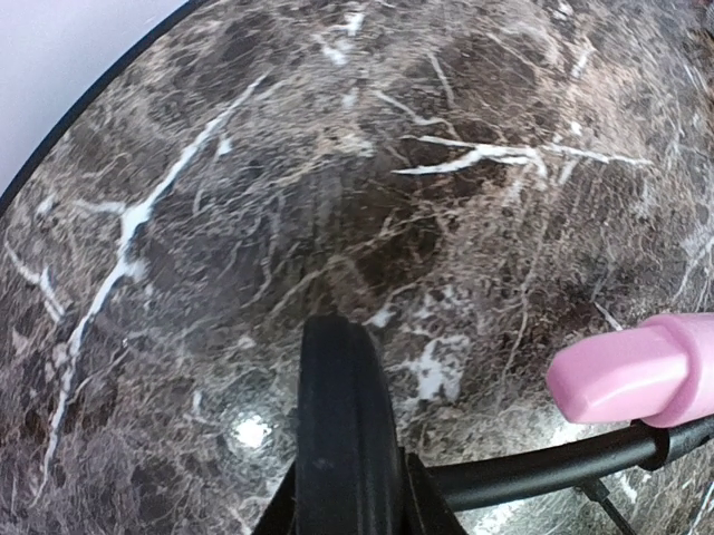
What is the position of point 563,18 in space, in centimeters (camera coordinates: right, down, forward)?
(15.0, -17.4, 19.6)

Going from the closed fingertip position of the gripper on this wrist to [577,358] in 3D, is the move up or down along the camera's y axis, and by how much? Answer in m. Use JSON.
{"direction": "up", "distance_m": 0.032}

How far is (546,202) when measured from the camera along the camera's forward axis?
176mm

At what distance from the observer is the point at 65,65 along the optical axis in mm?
168

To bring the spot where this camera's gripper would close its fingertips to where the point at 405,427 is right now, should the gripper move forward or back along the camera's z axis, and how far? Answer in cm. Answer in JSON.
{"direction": "forward", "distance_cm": 6.8}

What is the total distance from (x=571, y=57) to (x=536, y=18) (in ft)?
0.118

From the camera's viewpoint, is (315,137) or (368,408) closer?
(368,408)

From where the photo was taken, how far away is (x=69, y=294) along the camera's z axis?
0.539 feet

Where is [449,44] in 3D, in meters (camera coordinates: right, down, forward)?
(0.058, -0.129, 0.188)

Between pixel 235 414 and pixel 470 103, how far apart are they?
193mm

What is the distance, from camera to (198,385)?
161mm

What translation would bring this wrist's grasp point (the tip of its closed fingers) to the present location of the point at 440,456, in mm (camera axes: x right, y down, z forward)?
(40, 32, 66)

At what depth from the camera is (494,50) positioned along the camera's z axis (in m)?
0.189

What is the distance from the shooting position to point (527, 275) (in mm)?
171

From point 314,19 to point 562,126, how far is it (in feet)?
0.508

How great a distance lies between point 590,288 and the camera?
170mm

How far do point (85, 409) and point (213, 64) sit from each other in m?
0.198

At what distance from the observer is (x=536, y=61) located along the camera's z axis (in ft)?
0.620

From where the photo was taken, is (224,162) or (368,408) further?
(224,162)

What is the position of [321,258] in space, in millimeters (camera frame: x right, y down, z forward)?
(-11, -5, 170)

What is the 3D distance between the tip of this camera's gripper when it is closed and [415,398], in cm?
7.5

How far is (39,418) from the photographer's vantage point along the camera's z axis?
0.154 metres

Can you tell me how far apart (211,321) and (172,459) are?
7.2cm

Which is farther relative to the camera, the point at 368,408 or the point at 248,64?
the point at 248,64

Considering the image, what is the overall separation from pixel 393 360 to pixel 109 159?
0.179m
